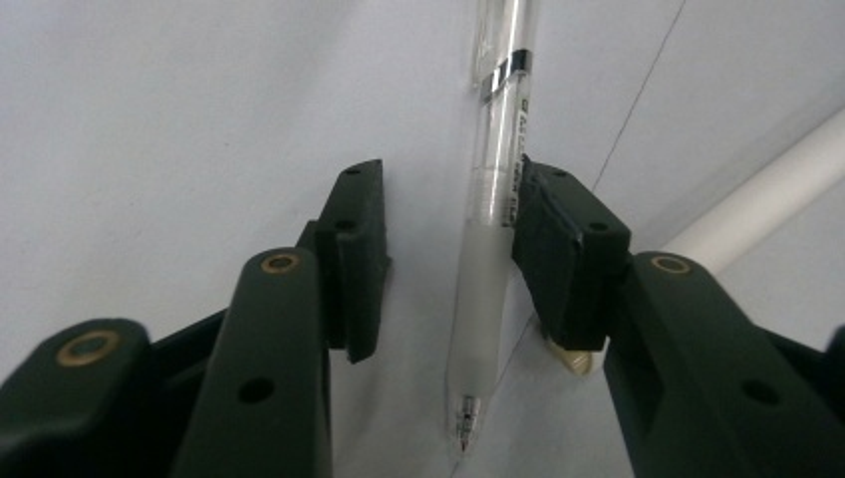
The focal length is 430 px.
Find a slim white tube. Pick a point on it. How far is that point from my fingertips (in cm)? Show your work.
Where the fingertips would meet: pixel (441, 220), depth ~ 10.8 cm
Slim white tube: pixel (782, 190), depth ~ 10.7 cm
Ahead = object depth - fingertip depth = 10.7 - 10.8 = -0.1 cm
Right of the fingertips ~ 8.5 cm
Down from the fingertips ~ -0.8 cm
Straight-line distance = sqrt(ahead**2 + right**2 + down**2) = sqrt((-0.1)**2 + 8.5**2 + (-0.8)**2) = 8.5 cm
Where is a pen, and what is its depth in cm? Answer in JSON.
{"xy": [479, 283], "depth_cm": 10.1}
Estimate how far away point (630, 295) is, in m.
0.071
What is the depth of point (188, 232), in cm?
10.6
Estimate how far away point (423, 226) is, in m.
0.108
